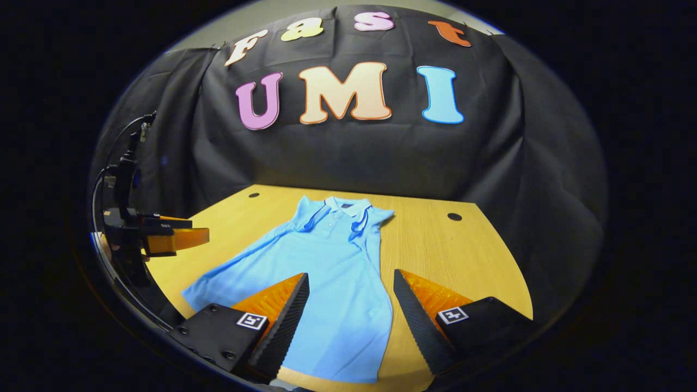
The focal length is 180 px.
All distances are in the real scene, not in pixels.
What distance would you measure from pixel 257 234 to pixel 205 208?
737mm

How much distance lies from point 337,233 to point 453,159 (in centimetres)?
55.4

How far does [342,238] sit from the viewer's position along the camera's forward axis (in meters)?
0.46

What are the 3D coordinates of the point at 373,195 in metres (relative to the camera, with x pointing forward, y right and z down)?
(0.725, 0.103, -0.022)

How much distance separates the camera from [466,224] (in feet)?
1.59

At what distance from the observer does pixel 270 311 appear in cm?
7.7

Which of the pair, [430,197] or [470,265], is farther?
[430,197]

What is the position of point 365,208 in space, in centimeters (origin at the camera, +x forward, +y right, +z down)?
(58.8, 5.6, 3.3)

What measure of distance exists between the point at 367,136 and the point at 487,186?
605mm

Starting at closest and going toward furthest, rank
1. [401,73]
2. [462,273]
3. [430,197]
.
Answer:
[462,273] < [401,73] < [430,197]

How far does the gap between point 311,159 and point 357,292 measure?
0.60m

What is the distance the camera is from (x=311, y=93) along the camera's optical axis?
0.55 metres

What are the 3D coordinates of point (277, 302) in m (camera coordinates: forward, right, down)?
(0.088, -0.047, 0.076)

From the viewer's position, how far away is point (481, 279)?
271mm

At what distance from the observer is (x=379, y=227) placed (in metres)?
0.50

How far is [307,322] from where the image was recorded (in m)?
0.23

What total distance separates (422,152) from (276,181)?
674 millimetres

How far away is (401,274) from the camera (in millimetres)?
132

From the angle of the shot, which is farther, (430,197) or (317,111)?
(430,197)

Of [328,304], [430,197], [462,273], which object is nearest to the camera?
[328,304]

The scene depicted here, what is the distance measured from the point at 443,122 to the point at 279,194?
0.78 meters

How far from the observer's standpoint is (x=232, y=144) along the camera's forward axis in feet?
2.09
